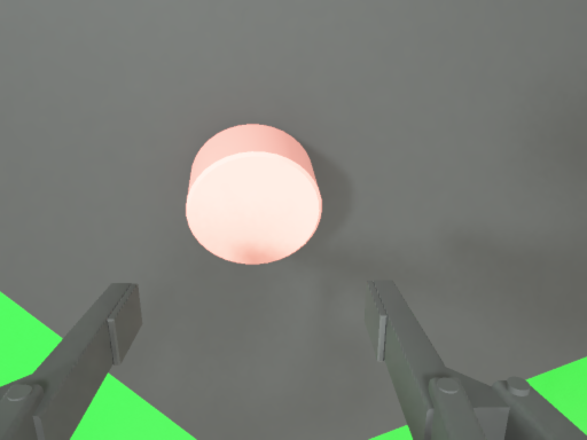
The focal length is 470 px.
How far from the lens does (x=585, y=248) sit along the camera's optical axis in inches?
11.12

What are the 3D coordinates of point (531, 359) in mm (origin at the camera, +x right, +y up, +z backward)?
(175, -102, -342)

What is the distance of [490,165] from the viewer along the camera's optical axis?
24.1cm

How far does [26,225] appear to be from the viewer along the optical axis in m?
0.232

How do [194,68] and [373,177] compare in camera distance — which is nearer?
[194,68]

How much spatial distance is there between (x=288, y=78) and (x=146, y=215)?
10.0cm

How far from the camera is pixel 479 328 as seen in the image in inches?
12.42

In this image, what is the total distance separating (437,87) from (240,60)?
90mm

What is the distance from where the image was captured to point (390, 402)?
35.5 centimetres

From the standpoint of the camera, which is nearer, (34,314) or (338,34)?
(338,34)

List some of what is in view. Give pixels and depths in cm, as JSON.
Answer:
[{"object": "cylinder", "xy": [252, 195], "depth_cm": 20.0}]

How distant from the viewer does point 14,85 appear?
193 mm

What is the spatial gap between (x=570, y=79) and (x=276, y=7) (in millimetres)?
141

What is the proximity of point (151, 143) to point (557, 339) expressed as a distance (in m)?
0.304

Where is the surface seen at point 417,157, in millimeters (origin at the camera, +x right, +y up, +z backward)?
(62, 31, -234)

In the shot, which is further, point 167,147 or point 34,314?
point 34,314

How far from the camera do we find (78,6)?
0.179 meters

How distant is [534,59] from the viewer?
211 millimetres
